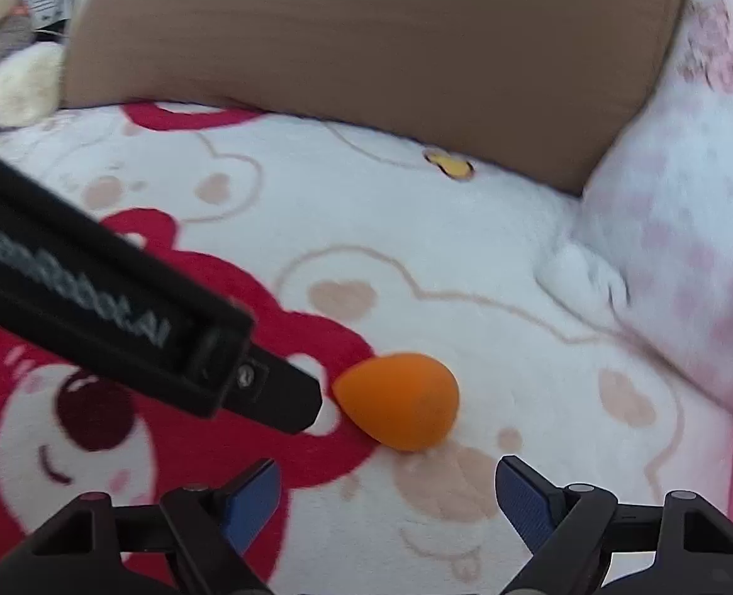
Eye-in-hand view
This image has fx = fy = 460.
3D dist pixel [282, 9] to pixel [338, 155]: 14 centimetres
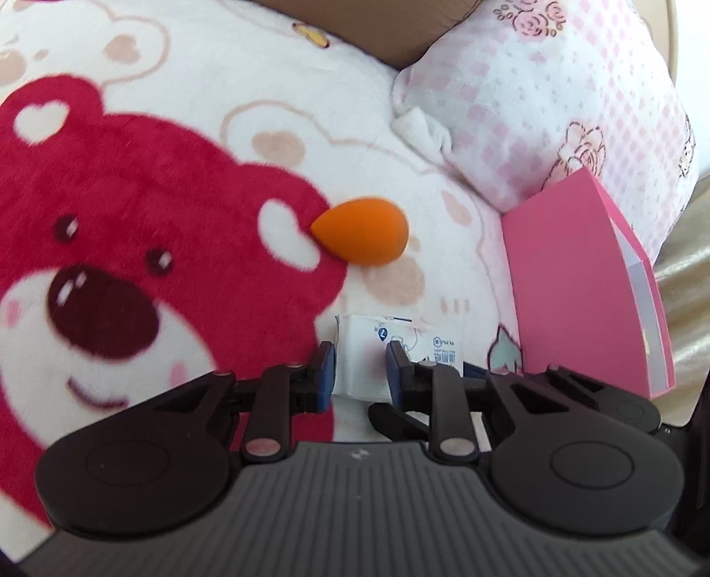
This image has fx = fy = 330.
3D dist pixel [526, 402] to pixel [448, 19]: 33 centimetres
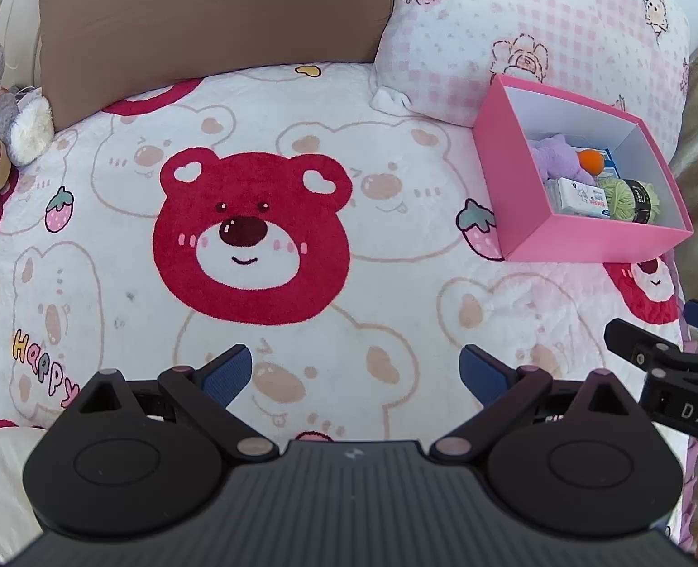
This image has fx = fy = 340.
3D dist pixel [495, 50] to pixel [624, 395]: 46 centimetres
